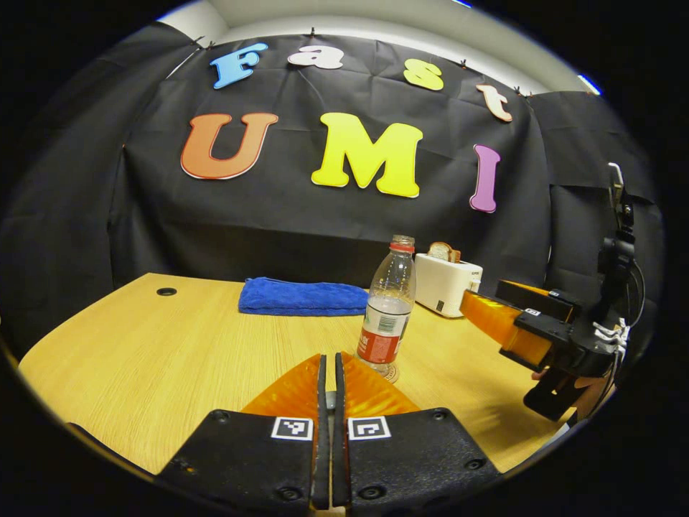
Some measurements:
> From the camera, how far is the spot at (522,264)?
73.4 cm
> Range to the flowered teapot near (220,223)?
not visible
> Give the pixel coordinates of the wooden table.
(163,352)
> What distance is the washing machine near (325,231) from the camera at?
no washing machine visible
